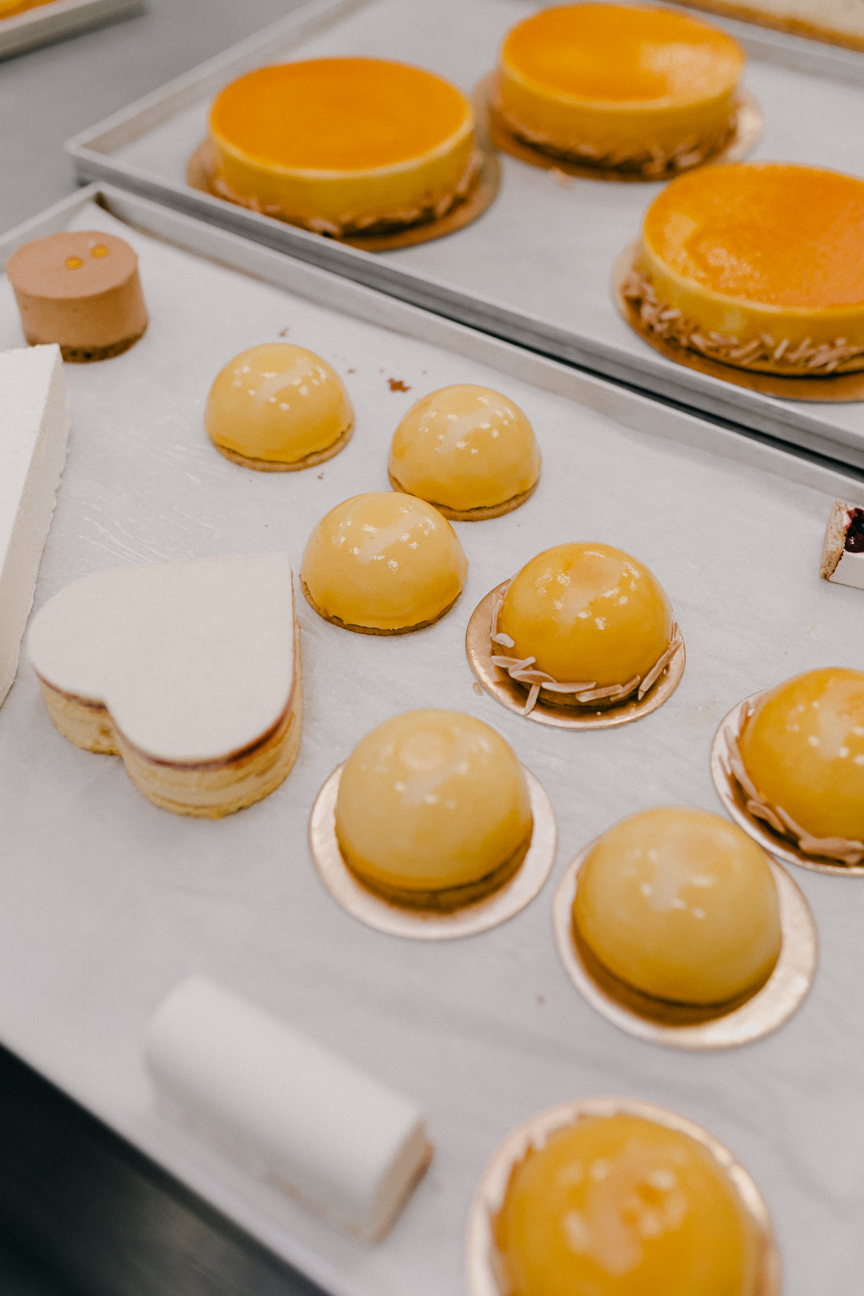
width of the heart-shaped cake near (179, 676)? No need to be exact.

It measures about 11 centimetres.

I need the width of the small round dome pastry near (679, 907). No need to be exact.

7 centimetres, roughly.

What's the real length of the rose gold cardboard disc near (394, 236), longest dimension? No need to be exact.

I'd say 17 centimetres.

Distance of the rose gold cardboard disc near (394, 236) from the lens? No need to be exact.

That's 72 centimetres.

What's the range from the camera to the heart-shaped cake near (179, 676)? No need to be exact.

Roughly 50 centimetres.

